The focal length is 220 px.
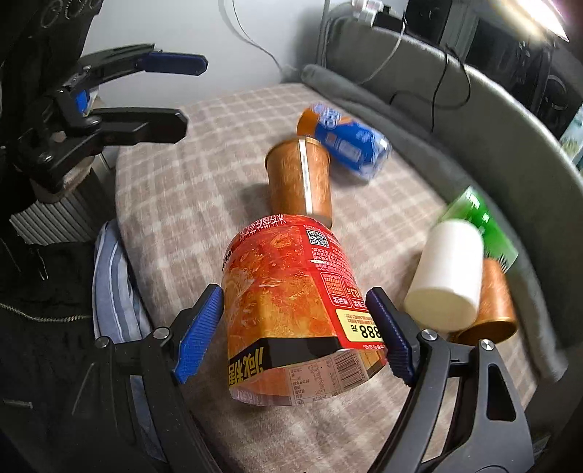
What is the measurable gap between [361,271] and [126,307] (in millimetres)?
240

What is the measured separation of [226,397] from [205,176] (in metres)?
0.251

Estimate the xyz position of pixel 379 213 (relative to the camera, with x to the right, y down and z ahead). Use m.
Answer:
(0.108, -0.022, 0.267)

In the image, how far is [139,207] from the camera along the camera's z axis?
0.235 metres

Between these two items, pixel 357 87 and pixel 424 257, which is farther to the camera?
pixel 357 87

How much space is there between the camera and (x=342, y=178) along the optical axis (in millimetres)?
293

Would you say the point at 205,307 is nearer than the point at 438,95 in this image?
Yes

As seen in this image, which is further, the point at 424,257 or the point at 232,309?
the point at 424,257

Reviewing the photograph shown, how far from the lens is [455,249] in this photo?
165 millimetres

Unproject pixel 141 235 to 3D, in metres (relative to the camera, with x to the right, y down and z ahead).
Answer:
(-0.174, 0.006, 0.215)

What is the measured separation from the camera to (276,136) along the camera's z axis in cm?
33.0

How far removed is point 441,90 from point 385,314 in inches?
14.71

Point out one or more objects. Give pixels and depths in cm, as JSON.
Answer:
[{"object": "red-orange noodle cup", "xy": [292, 309], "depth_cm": 7.5}]

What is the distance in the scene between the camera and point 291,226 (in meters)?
0.116

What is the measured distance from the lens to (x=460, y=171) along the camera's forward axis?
0.883 feet

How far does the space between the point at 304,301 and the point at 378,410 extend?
163 mm

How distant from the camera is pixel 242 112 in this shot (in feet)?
1.210

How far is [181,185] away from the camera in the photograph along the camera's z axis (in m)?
0.257
